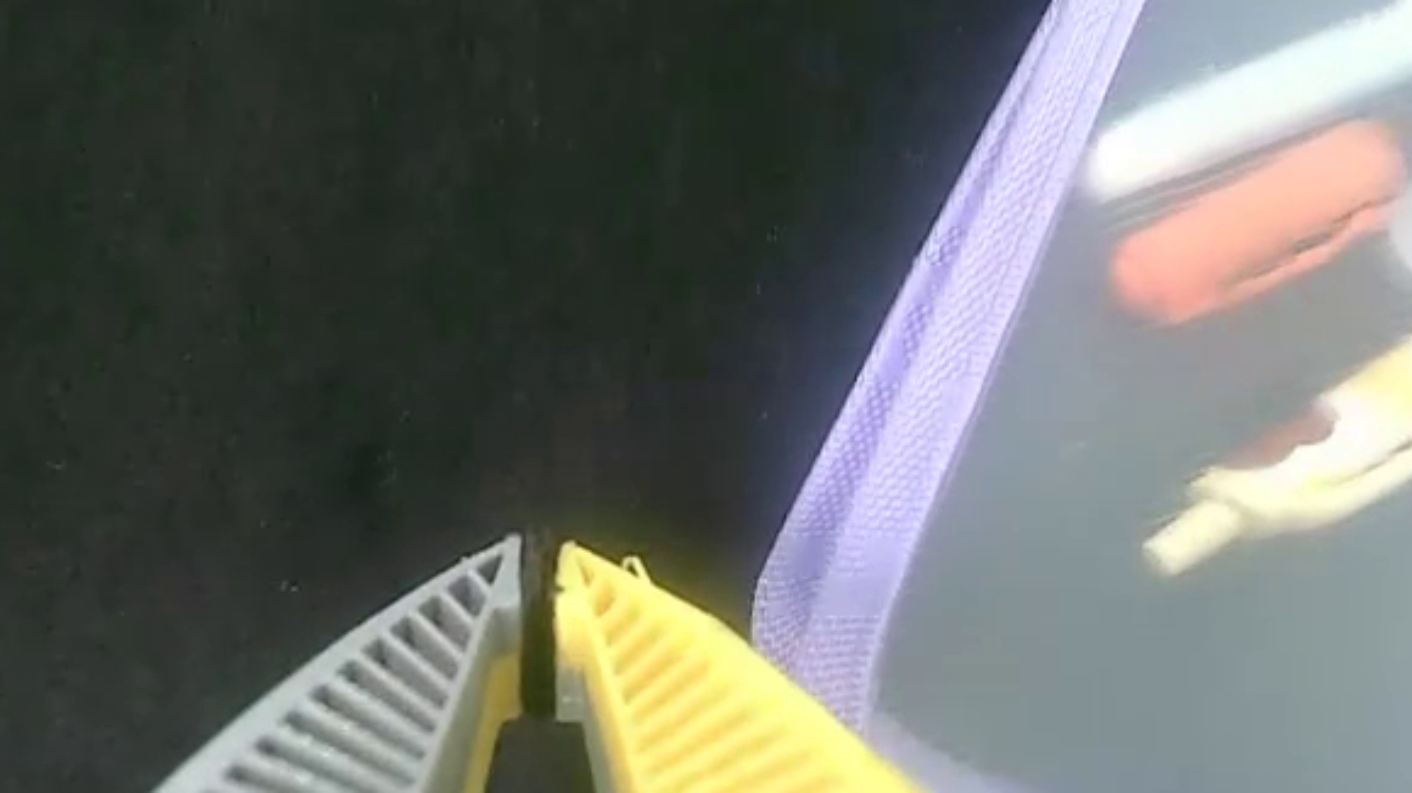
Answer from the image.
[request] Give me the longest visible dimension of the orange marker located at (1252,225).
[reply] 1.9 inches
[request] Give me the range from the camera to the orange marker located at (1252,225).
[reply] 6.6 inches
[request] Measure the width of the orange marker located at (1252,225) from the image.
[reply] 0.7 inches
